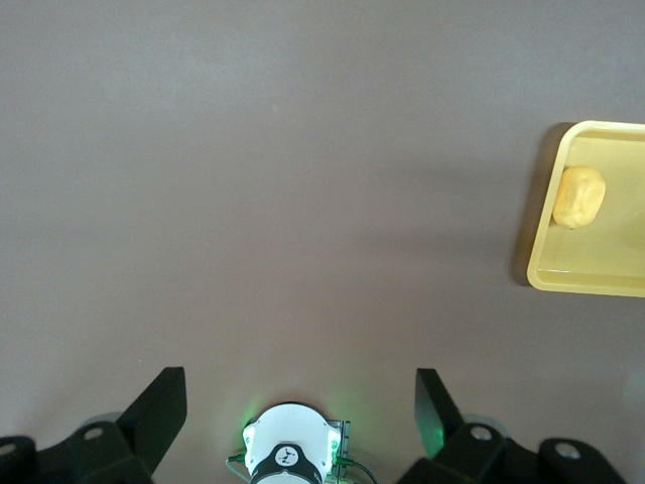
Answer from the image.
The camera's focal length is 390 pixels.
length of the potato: 8.9 cm.
